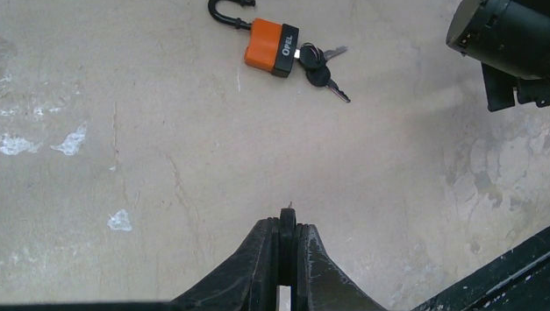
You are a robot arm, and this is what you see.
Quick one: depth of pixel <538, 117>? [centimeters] 45.3cm
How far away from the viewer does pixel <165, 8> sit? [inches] 13.3in
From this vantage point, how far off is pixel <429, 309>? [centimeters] 36.5cm
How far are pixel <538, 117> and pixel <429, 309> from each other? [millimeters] 287mm
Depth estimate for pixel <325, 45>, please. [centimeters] 37.9cm
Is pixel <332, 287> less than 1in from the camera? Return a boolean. false
